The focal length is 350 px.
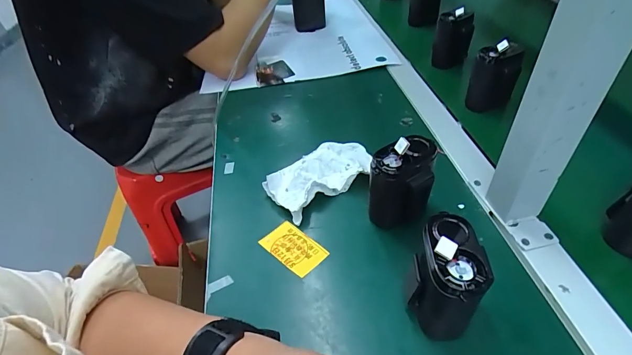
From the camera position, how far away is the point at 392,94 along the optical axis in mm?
548

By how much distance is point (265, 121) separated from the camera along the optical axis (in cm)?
53.4

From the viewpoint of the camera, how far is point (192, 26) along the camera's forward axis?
53.9 centimetres

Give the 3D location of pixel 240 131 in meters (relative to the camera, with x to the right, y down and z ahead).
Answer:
(-0.112, -0.068, 0.519)

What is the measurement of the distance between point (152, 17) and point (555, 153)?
0.586 metres

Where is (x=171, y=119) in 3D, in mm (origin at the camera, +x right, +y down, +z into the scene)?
(-308, -124, 749)

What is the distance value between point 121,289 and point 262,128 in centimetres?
29.4

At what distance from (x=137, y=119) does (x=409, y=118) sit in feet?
1.741

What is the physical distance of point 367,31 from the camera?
779 mm

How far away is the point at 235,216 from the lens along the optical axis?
0.411 m

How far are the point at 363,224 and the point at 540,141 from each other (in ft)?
0.588

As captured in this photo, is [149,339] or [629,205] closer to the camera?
[149,339]

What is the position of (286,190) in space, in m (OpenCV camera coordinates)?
(-0.034, 0.015, 0.404)

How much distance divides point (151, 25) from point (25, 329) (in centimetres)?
53.0

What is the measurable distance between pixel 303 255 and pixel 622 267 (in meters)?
0.325

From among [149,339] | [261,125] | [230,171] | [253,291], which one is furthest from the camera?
[261,125]

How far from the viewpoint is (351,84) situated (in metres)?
0.598

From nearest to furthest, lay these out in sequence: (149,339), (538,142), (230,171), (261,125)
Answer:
(149,339), (538,142), (230,171), (261,125)

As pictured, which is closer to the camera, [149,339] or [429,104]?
[149,339]

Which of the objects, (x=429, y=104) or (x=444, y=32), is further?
(x=429, y=104)

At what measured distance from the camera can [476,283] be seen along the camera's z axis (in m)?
0.237

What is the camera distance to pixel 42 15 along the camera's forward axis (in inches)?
23.04

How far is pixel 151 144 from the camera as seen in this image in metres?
0.771
